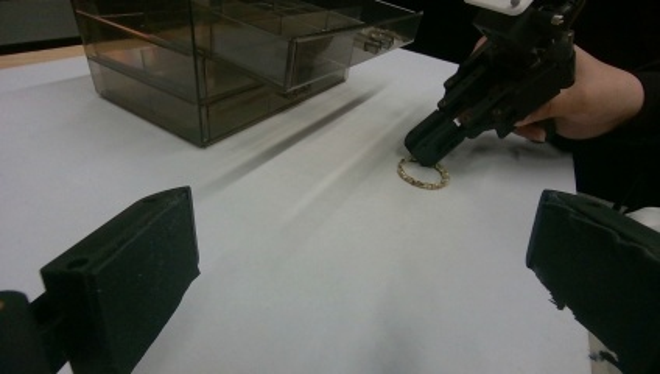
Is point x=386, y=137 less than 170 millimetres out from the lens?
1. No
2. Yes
1
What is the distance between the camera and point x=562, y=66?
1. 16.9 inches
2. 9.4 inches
2
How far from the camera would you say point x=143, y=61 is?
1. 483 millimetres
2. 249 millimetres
2
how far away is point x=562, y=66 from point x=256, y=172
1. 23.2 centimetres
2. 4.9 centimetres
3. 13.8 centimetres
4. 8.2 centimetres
1
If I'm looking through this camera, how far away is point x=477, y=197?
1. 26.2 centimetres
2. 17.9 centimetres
1
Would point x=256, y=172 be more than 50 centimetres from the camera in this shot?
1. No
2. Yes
1
